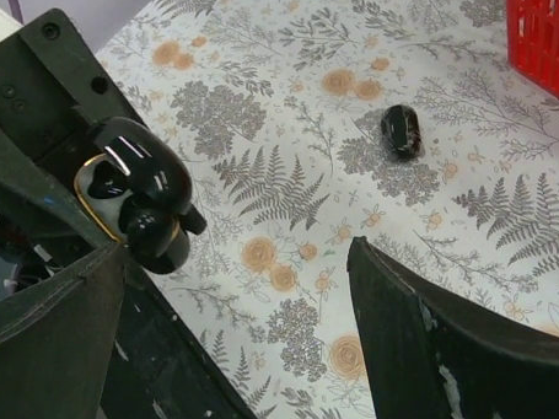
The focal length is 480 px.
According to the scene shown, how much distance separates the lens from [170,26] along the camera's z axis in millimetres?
737

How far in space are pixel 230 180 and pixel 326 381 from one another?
258 mm

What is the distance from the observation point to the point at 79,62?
0.20m

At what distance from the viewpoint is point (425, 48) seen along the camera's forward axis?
0.59 meters

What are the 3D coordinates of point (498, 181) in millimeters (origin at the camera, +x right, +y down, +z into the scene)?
(222, -29, 507)

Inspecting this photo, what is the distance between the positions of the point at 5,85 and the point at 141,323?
1.330 ft

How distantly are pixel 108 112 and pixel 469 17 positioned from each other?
0.52m

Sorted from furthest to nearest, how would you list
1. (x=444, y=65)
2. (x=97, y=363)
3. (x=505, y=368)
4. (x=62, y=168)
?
(x=444, y=65) > (x=62, y=168) > (x=97, y=363) > (x=505, y=368)

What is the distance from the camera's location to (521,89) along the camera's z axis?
53.7 centimetres

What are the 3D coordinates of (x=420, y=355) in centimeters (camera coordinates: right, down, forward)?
(2.6, 2.7, 9.3)

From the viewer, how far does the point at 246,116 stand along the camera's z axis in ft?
2.06

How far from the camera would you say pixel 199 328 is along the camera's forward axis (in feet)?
1.76

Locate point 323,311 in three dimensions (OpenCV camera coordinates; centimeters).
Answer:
(4.4, 10.5, 50.7)

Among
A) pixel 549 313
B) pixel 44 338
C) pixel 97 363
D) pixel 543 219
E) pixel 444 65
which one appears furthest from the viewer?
pixel 444 65

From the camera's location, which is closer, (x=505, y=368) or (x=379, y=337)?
(x=505, y=368)

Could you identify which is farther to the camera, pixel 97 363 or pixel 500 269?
pixel 500 269

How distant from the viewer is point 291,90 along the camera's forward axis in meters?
0.62

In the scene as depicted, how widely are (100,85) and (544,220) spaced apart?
1.430ft

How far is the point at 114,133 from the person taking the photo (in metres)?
0.17

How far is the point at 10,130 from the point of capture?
0.21m

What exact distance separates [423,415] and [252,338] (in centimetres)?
43.9

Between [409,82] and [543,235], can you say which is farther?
[409,82]

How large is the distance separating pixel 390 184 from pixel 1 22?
416 millimetres
